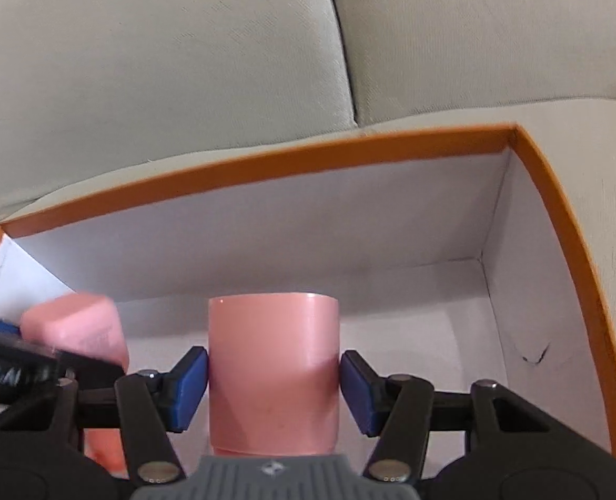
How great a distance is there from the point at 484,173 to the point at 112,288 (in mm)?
252

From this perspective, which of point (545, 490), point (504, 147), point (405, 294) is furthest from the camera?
point (405, 294)

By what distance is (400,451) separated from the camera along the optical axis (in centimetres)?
6.2

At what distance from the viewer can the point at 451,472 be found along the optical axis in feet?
0.178

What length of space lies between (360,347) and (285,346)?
0.111m

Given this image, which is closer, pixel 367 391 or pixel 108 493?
pixel 108 493

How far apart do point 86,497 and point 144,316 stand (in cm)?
23.2

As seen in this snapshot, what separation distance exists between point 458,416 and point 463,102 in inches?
14.45

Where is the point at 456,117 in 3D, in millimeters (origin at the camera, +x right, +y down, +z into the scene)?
(145, -130, 349)

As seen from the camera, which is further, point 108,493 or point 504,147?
point 504,147

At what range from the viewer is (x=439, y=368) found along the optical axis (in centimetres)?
20.3

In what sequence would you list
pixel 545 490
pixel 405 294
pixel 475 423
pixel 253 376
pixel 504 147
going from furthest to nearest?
1. pixel 405 294
2. pixel 504 147
3. pixel 253 376
4. pixel 475 423
5. pixel 545 490

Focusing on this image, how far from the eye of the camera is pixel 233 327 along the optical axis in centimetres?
12.1

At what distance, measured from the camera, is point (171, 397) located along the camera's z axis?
9.0 centimetres

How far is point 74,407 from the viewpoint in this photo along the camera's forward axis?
2.77 inches

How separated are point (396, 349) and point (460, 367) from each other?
0.127 feet

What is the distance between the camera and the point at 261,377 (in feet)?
0.379

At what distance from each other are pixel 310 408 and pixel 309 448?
0.53 inches

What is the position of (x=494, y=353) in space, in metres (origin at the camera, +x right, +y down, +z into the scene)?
(0.110, 0.059, 0.205)

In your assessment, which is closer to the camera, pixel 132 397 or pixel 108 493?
pixel 108 493

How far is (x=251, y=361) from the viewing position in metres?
0.117

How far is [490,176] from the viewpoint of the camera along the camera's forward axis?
0.184 m

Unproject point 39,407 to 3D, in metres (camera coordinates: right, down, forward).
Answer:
(-0.059, 0.034, 0.066)
